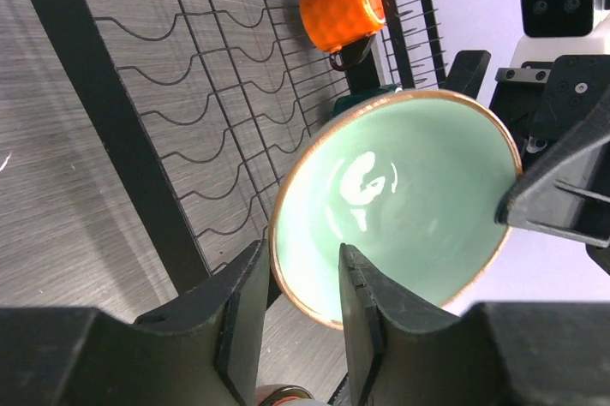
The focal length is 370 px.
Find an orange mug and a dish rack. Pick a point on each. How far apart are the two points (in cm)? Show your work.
Orange mug: at (342, 18), depth: about 44.8 cm
Dish rack: at (183, 91), depth: about 34.2 cm
Offset across the image: about 19.8 cm
Depth offset = 44.8 - 34.2 = 10.6 cm
Distance = sqrt(offset across the image^2 + depth offset^2) = sqrt(19.8^2 + 10.6^2) = 22.5 cm
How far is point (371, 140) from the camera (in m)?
0.159
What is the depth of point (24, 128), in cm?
23.7
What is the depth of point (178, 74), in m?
0.341
